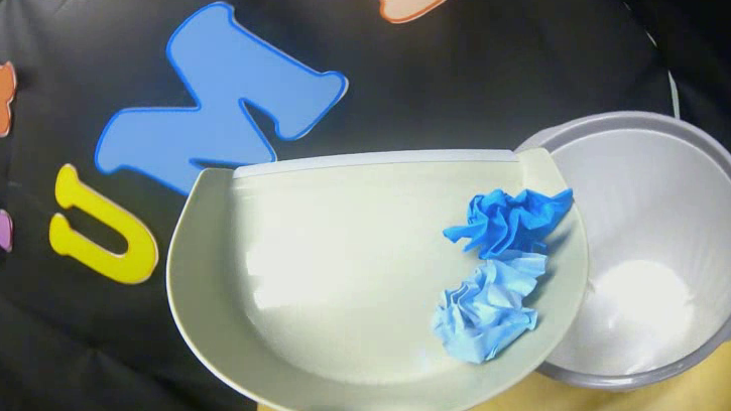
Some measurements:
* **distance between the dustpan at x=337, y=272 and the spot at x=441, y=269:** 5 cm
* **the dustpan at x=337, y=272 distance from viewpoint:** 16 cm
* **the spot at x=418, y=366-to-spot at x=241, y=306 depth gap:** 2 cm
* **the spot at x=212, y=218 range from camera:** 17 cm
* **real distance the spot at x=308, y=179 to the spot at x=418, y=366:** 12 cm
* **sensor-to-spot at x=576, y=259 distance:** 12 cm
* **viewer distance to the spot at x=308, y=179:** 18 cm
